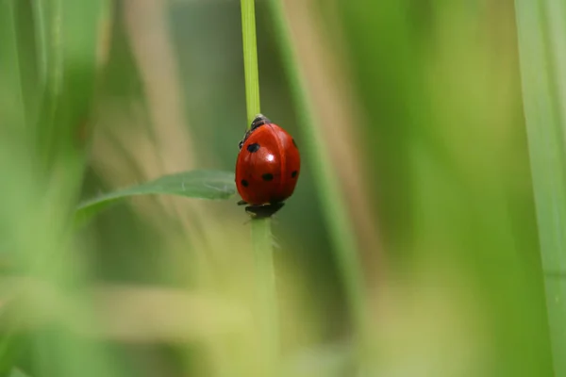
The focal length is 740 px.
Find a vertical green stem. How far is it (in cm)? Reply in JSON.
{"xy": [265, 290], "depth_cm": 5.3}
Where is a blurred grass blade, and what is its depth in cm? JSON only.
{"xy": [168, 187], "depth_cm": 6.0}
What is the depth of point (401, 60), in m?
0.066
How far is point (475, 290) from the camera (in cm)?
6.6
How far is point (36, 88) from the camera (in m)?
0.068
